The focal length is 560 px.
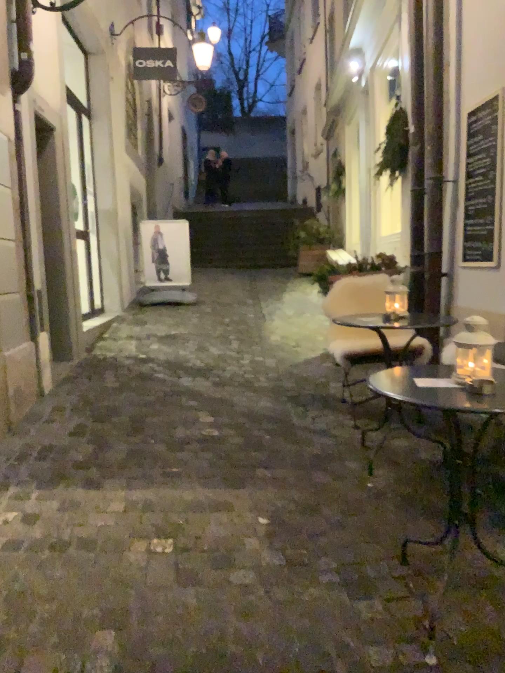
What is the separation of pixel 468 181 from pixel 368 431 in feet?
5.45

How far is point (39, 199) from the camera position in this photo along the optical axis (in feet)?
14.6

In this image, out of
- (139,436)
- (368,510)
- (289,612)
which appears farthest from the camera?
(139,436)

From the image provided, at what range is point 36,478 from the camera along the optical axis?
8.80 feet

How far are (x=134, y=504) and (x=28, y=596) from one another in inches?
25.4

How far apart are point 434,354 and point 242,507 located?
1188mm

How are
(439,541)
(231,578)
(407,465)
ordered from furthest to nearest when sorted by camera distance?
(407,465), (439,541), (231,578)

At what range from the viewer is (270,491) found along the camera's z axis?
262cm

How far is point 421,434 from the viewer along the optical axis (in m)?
3.13

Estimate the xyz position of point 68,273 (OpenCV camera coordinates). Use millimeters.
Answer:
(-1540, -469, 4738)

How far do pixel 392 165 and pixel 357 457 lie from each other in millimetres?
2868

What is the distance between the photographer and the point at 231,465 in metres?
2.88

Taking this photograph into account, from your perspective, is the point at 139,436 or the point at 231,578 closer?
the point at 231,578

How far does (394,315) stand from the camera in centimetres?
306

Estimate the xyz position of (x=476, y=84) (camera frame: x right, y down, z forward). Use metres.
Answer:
(1.34, -1.47, 3.37)

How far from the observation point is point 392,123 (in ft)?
15.5

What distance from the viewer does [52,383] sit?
4.12m

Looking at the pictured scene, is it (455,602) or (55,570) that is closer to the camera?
(455,602)

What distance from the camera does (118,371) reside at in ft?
14.7

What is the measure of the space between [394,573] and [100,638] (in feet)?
3.33

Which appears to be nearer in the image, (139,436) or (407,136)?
(139,436)

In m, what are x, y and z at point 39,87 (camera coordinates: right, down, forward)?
(-1.58, -1.81, 4.20)

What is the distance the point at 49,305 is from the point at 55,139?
1336 millimetres
